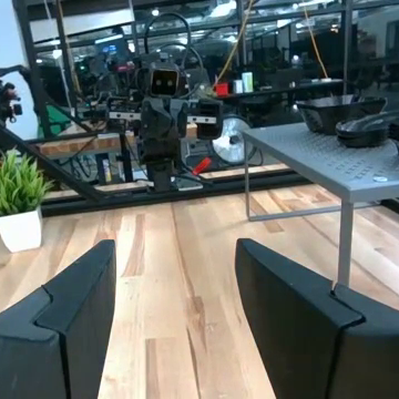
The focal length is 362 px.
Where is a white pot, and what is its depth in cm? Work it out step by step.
Location: (19, 227)
Edges: (0, 237), (41, 226)
Size in pixels = sqrt((41 - 0)^2 + (237 - 226)^2) = 42 px
Actual size ≈ 6.8 cm
Depth = focal length * actual size / size in pixels = 362 * 6.8 / 42 = 58.6 cm
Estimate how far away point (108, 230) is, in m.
0.651
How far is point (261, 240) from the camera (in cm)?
54.1
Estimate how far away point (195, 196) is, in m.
0.754
